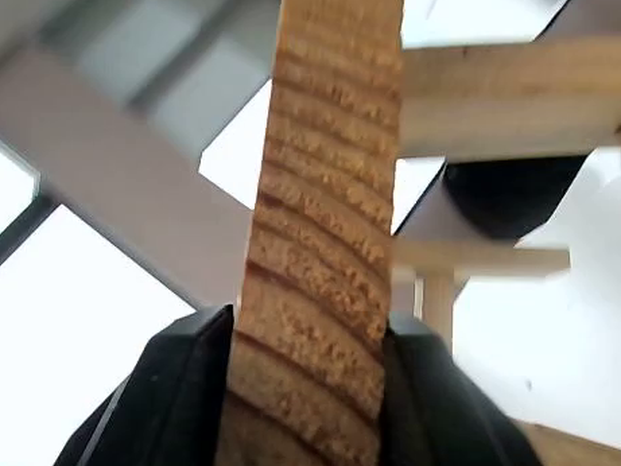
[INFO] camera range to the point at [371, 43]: 4 inches.
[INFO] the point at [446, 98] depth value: 5 inches.
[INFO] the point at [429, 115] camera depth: 5 inches.
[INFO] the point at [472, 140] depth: 5 inches.
